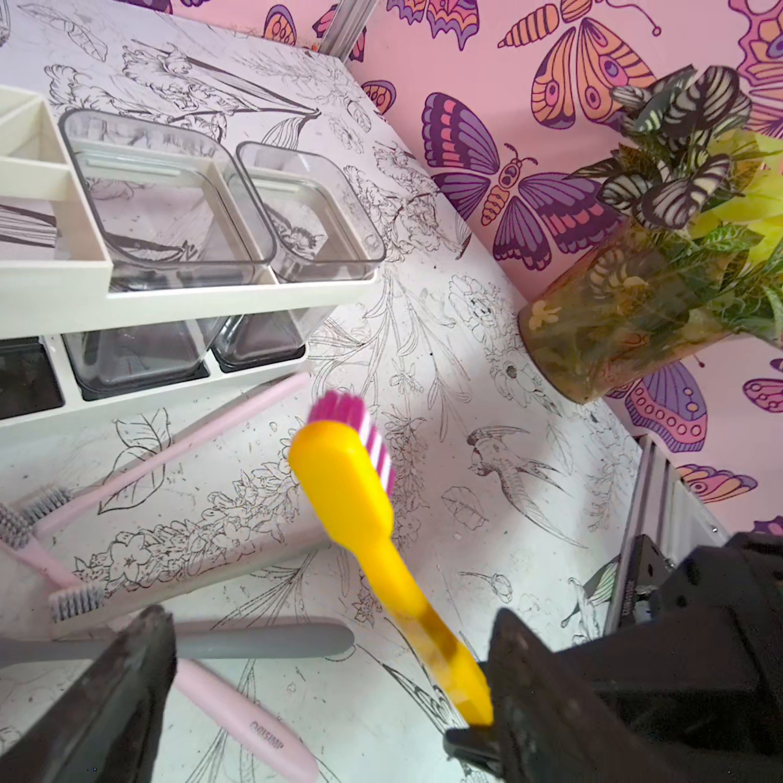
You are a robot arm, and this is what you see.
[request] Along the hand's own axes, what displacement gets it to the grey toothbrush @ (316, 640), in mm? Reply in plain English.
[reply] 9 mm to the left, 130 mm down and 88 mm forward, gripper frame.
